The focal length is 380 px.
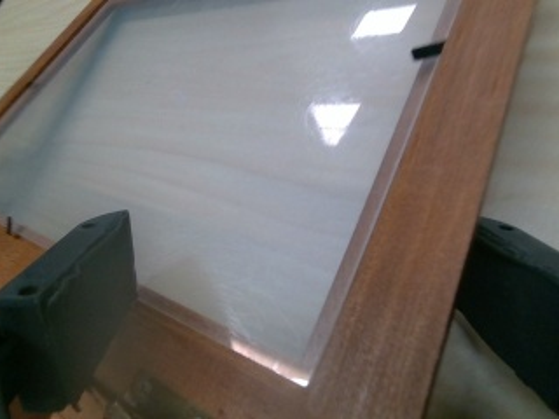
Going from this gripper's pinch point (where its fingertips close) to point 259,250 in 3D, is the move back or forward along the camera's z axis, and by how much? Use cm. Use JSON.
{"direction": "forward", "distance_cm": 2.5}

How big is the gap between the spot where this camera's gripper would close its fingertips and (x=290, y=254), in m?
0.021

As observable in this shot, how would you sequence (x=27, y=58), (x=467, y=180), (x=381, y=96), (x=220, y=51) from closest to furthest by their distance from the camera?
(x=467, y=180) < (x=381, y=96) < (x=220, y=51) < (x=27, y=58)

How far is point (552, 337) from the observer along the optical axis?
6.6 centimetres

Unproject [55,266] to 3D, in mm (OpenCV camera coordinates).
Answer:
(-41, 10, 67)

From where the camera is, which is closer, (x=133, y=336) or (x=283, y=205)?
(x=133, y=336)

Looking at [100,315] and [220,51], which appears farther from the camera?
[220,51]

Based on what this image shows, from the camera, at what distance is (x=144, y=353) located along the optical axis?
0.266 ft

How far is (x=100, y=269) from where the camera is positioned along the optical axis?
0.250ft

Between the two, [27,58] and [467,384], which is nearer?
[467,384]

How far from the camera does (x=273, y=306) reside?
12.7 cm

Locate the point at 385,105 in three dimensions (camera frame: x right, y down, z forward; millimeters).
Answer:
(38, -37, 139)

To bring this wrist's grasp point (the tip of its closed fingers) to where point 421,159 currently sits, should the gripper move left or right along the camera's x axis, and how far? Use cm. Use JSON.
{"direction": "right", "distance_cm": 2.6}

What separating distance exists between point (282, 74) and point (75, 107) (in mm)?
150

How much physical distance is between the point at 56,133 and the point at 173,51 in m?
0.096

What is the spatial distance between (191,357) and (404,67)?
0.122 m

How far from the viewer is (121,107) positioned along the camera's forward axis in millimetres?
213

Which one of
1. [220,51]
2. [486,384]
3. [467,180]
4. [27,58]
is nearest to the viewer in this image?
[467,180]

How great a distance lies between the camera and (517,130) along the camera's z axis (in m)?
0.116

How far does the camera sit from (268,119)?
0.160 m

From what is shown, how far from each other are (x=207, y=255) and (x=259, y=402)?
0.281 feet

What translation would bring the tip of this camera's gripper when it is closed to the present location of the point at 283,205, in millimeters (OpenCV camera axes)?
(-1, -8, 28)

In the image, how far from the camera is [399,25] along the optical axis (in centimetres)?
15.0

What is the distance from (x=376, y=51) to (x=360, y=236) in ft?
0.261

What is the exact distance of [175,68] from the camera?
0.204 meters

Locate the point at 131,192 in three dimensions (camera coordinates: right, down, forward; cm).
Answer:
(-7.2, -0.8, 18.0)

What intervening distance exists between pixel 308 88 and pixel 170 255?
3.53 inches
